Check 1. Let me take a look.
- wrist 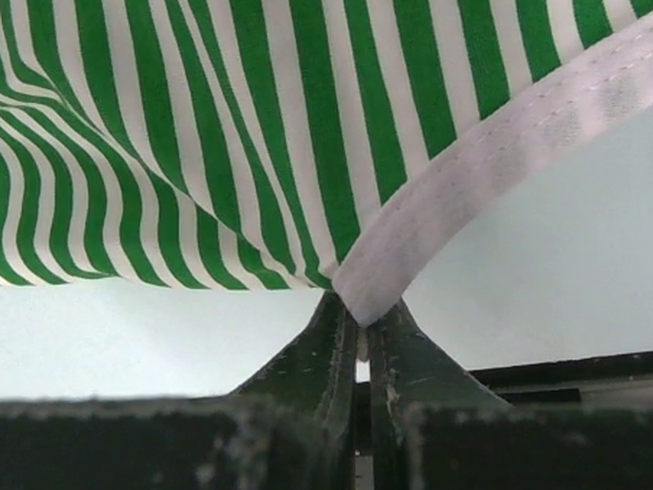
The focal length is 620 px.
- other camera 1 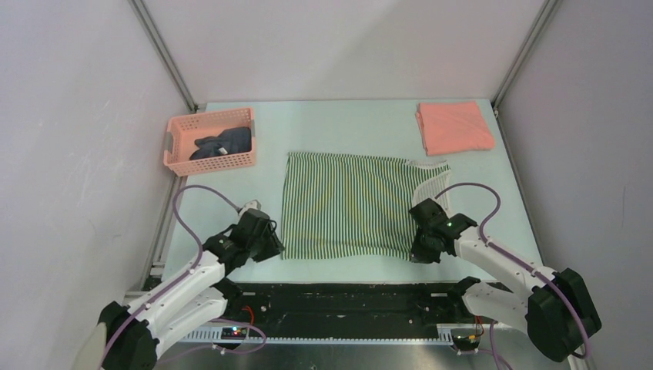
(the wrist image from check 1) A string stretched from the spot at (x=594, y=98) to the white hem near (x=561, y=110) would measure 0.3 inches.
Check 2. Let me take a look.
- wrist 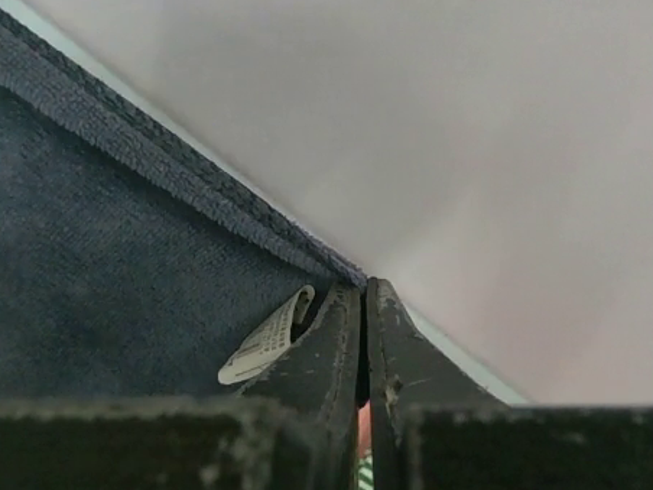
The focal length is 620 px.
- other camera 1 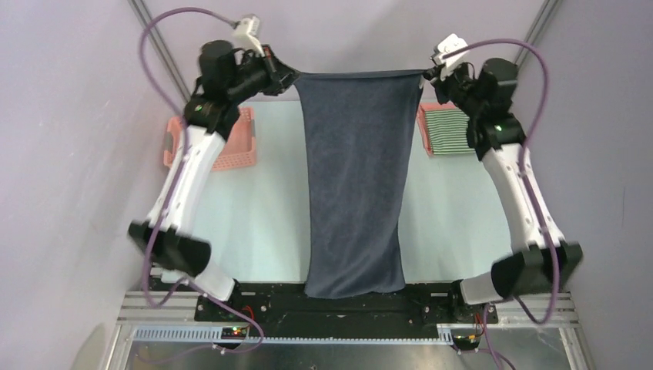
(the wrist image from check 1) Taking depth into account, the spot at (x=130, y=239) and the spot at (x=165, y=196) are 0.7 inches apart.
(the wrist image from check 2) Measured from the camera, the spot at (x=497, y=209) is 20.6 inches away.
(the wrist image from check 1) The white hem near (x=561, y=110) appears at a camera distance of 4.8 inches.
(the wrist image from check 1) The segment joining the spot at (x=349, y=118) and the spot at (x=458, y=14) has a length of 1.3 inches.
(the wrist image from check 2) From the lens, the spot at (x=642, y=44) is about 15.0 inches away.
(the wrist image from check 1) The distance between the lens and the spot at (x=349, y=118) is 5.3 inches.
